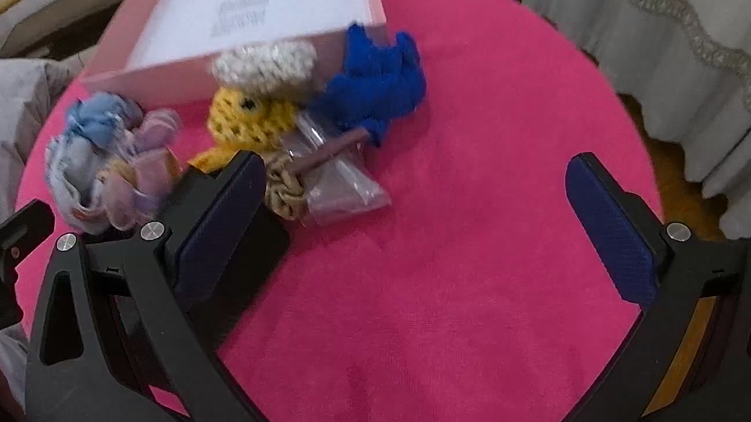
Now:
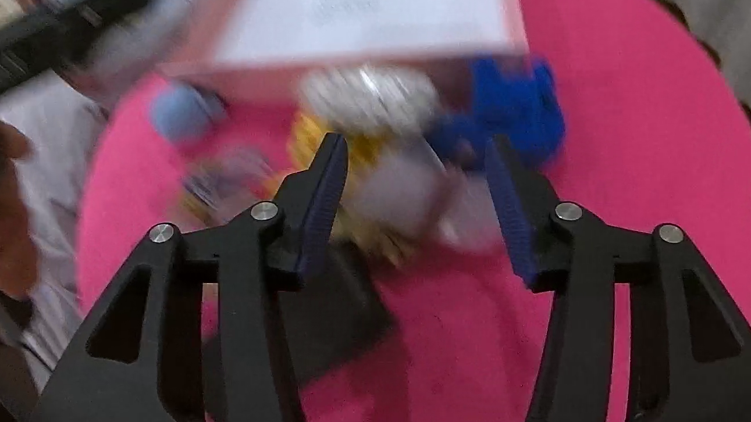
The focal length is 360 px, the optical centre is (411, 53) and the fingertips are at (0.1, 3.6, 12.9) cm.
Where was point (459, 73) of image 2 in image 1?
[335, 42]
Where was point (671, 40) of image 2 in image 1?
[518, 19]
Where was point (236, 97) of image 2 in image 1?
[151, 97]
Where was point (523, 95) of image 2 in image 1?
[386, 55]
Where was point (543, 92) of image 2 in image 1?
[404, 53]
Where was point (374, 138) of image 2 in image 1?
[271, 92]
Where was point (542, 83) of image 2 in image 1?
[403, 47]
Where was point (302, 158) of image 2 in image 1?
[215, 126]
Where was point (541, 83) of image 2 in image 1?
[402, 47]
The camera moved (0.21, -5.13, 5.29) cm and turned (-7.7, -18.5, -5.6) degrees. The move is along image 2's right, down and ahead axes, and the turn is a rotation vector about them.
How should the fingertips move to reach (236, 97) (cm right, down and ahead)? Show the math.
Same point in image 1: (151, 97)
Lens distortion: noticeable, but triangulation still works here
Corrected for the turn = (151, 97) rotated by (7.7, 18.5, 5.6) degrees = (299, 29)
Shift in y = 29 - 97 = -68 px
Pixels from centre = 29 - 53 = -24 px
Depth = (focal length * move down - pixels from centre * move ahead) / shift = (360 * (-5.13) - (-24) * 5.29) / (-68) = (-1846.8 - (-126.96)) / (-68) = -1719.84 / (-68) = 25.3 cm
Right of the camera: about -13.5 cm
Down from the camera: about 3.4 cm
Offset = (right, down, depth) - fingertips = (-13.5, 3.4, 25.3) - (0.1, 3.6, 12.9) = (-13.6, -0.2, 12.4) cm
Is that point where the fingertips would close? no
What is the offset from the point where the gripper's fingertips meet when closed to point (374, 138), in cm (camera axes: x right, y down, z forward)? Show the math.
Same point in image 1: (271, 92)
Lens distortion: small
Corrected for the turn = (271, 92) rotated by (7.7, 18.5, 5.6) degrees = (393, 35)
Shift in y = 35 - 138 = -103 px
Pixels from centre = 35 - 53 = -18 px
Depth = (focal length * move down - pixels from centre * move ahead) / shift = (360 * (-5.13) - (-18) * 5.29) / (-103) = (-1846.8 - (-95.22)) / (-103) = -1751.58 / (-103) = 17.0 cm
Right of the camera = (x - centre x) * depth / focal length = (374 - 411) * 17.0 / 360 = -1.7 cm
Down from the camera = (y - centre y) * depth / focal length = (138 - 53) * 17.0 / 360 = 4.0 cm
Offset = (right, down, depth) - fingertips = (-1.7, 4.0, 17.0) - (0.1, 3.6, 12.9) = (-1.8, 0.4, 4.1) cm
Is that point where the fingertips would close? no
